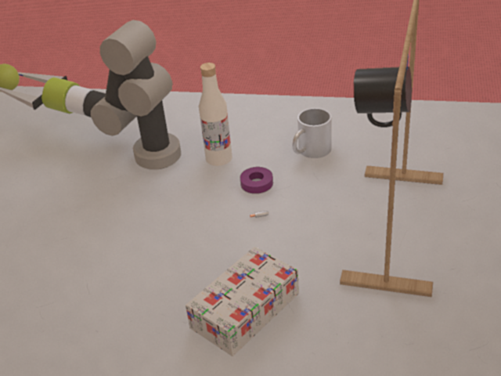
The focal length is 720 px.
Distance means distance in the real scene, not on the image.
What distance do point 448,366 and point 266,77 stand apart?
2342 mm

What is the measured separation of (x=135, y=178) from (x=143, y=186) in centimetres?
3.7

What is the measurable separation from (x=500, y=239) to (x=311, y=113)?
49.3 centimetres

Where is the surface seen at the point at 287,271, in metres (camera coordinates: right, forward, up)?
(0.064, 1.236, -0.143)

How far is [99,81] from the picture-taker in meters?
3.410

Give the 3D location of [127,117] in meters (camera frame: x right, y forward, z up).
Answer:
(-0.273, 1.595, 0.155)

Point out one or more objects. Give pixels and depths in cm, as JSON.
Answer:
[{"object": "bottle", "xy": [214, 119], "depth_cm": 151.8}, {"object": "mug", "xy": [313, 135], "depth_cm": 155.2}]

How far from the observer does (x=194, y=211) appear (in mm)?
1476

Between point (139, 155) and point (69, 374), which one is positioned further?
point (139, 155)

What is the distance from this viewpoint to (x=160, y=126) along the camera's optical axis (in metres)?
1.561

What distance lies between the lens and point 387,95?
1204 millimetres

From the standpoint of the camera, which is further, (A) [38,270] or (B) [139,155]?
(B) [139,155]

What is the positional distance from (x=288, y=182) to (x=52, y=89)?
580mm

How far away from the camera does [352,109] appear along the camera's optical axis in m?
1.734

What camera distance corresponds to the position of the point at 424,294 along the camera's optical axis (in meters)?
1.243

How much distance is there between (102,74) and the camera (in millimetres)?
3469

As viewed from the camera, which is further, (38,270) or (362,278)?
(38,270)

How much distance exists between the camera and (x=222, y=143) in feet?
5.120
